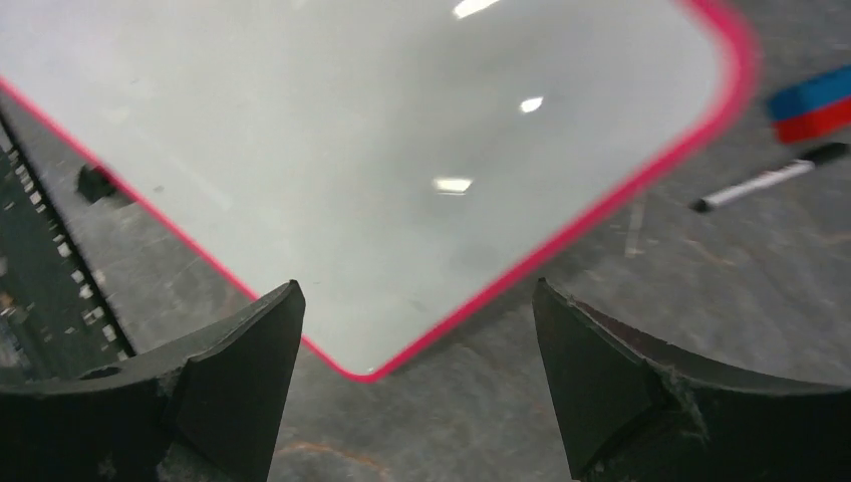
Q1. Sideways adjustment for the marker seen at (831,151)? [cm] Use signs: + is right.
A1. +34.2

Q2. how far away is the marker seen at (831,151) from the camera in this shot
[cm]
A2. 36.0

